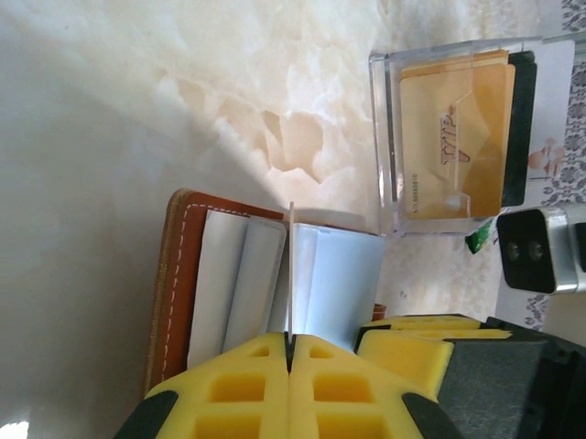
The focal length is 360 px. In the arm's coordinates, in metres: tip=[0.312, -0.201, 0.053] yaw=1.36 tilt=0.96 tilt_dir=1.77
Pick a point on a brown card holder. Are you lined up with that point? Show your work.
Brown card holder: at (176, 275)
Going straight down, the gripper lands at: (222, 328)
Gap right in the picture ≈ -0.011 m
Gap up in the picture ≈ 0.018 m
Picture right, in the arm's axes = (cos(yaw), sin(yaw)) = (cos(1.36), sin(1.36)) = (0.209, 0.978)
Picture up, in the arm's axes = (-sin(yaw), cos(yaw)) = (-0.978, 0.209)
Move = gap right × picture right + gap up × picture up = -0.011 × (0.209, 0.978) + 0.018 × (-0.978, 0.209) = (-0.020, -0.007) m
Goal = tip + move = (0.312, -0.201) + (-0.020, -0.007) = (0.292, -0.208) m
Length of the move = √((-0.020)² + (-0.007)²) = 0.021 m
Lined up (within 0.02 m)? 0.021 ≥ 0.02, so no
